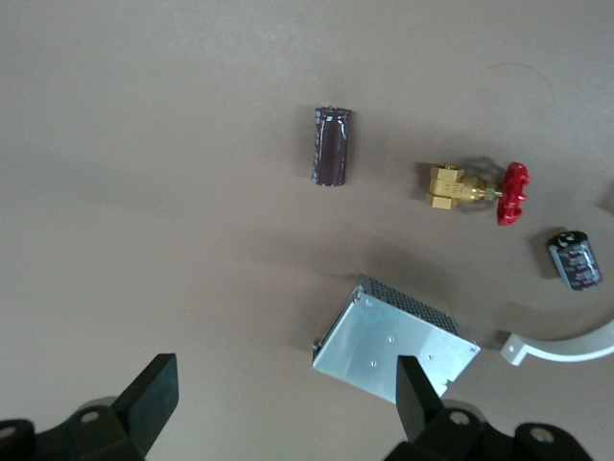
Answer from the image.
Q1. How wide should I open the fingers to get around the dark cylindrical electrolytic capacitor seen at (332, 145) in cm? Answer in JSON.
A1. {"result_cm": 2.7}

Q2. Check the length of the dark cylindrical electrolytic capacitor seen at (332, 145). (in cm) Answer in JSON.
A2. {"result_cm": 6.3}

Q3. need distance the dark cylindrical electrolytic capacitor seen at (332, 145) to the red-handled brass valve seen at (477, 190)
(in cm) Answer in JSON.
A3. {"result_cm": 12.4}

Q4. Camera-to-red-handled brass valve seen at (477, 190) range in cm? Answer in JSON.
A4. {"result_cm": 30.4}

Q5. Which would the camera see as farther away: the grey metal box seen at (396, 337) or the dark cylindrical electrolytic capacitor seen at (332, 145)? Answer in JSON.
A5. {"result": "grey metal box"}

